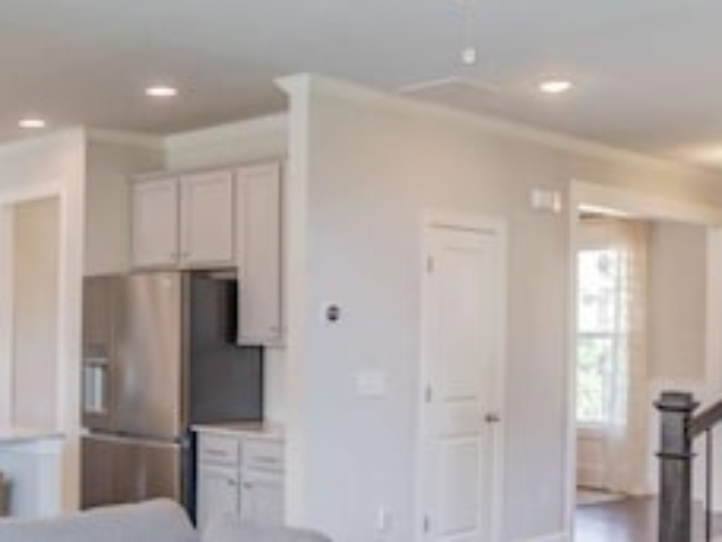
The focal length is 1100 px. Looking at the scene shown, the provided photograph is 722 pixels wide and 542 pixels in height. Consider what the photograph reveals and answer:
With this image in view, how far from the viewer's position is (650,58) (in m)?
5.43

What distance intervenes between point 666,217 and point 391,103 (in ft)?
10.6

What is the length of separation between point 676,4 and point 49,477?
11.2 feet

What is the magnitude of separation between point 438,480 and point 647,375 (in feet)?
14.5

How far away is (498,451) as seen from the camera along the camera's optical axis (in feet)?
22.5

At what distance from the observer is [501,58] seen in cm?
536

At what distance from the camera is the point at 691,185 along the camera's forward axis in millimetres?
8793

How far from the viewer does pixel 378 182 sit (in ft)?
19.9

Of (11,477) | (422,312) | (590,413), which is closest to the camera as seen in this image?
(11,477)

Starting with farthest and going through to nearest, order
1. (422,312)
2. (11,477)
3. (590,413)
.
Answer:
(590,413), (422,312), (11,477)

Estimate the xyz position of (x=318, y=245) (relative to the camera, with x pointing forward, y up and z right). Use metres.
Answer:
(5.66, 0.12, -0.23)

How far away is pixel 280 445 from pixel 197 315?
2.98 feet

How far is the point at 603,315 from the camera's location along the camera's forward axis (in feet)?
34.4

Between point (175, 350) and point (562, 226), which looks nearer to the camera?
point (175, 350)

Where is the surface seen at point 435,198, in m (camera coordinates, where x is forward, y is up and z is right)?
(6.42, 0.40, 0.39)

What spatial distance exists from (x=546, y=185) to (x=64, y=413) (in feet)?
11.0

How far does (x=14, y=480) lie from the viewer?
5182 mm

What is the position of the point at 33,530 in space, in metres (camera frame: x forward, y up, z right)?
(3.42, -0.85, -1.06)

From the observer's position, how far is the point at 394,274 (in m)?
6.14

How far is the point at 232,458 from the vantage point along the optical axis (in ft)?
19.3

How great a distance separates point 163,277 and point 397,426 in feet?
5.01

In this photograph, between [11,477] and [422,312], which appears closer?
[11,477]
